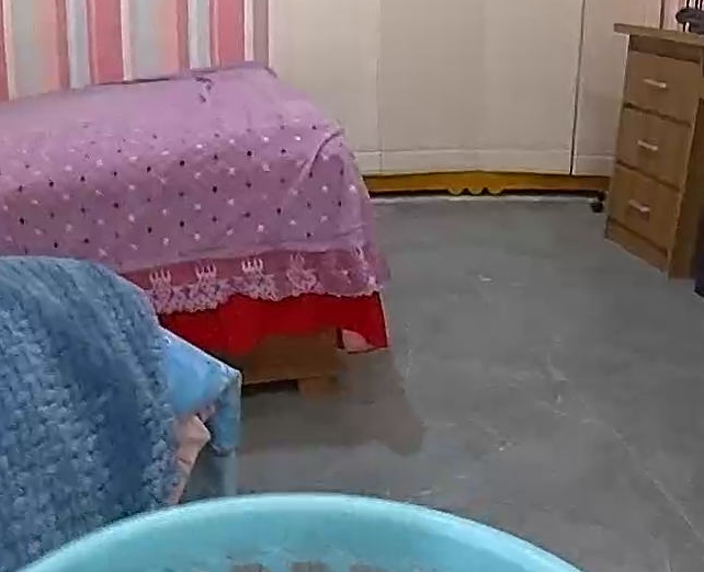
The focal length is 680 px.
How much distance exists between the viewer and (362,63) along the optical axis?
2.351 m

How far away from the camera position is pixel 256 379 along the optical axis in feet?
3.969

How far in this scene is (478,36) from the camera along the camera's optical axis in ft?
7.852

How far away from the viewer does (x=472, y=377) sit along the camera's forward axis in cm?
132.0

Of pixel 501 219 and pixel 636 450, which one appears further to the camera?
pixel 501 219

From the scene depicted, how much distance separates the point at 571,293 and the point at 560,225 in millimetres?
609

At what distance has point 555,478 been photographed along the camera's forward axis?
1014mm

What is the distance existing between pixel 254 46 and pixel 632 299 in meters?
1.954

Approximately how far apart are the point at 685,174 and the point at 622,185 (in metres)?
0.344

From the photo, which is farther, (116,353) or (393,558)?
(116,353)

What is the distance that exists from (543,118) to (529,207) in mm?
389

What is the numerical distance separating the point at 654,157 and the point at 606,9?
91.2 centimetres

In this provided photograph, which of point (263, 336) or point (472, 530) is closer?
point (472, 530)

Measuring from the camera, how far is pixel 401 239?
2.092 metres

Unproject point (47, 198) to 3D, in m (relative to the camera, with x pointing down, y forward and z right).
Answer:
(-0.150, 0.961, -0.463)

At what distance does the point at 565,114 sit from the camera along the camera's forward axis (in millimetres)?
2560

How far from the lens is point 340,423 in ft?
3.853

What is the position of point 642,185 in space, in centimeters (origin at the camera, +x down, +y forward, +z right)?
(-34.5, 197.6, 89.3)

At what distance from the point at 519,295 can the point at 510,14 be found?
1.274 meters

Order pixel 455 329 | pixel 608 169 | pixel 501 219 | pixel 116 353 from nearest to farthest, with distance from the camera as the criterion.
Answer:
pixel 116 353 → pixel 455 329 → pixel 501 219 → pixel 608 169

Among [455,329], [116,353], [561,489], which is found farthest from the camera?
[455,329]

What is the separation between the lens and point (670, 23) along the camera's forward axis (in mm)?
2480

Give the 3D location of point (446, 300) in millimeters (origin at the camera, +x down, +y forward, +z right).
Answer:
(35, 1670, 234)
